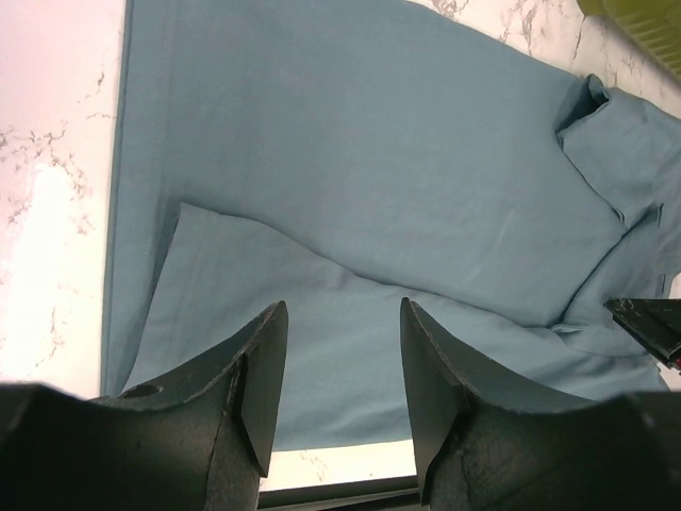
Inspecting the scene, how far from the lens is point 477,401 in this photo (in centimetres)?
6.2

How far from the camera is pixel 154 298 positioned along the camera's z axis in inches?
10.19

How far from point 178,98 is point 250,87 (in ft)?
0.150

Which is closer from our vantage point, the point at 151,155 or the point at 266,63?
the point at 151,155

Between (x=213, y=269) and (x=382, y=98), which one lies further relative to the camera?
(x=382, y=98)

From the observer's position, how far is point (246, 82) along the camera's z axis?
0.265 metres

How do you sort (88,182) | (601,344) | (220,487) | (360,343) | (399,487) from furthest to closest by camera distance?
(601,344), (399,487), (360,343), (88,182), (220,487)

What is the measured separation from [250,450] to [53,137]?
0.218 meters

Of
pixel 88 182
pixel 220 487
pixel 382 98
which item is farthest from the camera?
pixel 382 98

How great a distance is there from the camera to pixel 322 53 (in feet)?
0.940

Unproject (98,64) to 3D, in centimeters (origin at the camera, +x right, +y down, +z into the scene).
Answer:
(-13.7, -10.6, 22.7)

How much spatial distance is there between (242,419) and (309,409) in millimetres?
258

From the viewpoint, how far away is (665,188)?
52.8 cm

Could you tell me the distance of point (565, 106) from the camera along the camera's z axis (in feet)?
1.351

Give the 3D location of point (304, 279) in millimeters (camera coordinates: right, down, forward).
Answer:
(-30, 16, 306)

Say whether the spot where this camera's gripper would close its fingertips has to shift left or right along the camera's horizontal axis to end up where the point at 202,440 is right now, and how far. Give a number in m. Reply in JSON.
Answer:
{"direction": "left", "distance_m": 0.020}

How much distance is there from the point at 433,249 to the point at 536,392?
0.294 metres

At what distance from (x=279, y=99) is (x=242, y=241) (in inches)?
3.85

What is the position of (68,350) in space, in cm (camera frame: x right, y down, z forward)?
(-16.2, 5.5, 24.1)

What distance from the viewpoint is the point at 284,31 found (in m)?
0.272

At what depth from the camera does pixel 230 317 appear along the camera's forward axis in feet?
0.933

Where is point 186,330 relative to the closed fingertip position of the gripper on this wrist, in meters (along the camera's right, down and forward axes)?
(-0.102, 0.029, 0.122)

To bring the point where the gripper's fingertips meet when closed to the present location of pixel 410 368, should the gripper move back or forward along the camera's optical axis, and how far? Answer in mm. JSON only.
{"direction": "back", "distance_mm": 29}

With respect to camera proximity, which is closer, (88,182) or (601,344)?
(88,182)

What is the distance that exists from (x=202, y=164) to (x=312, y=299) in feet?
0.400

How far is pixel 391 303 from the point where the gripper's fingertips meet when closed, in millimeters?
203

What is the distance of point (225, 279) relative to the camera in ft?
0.912
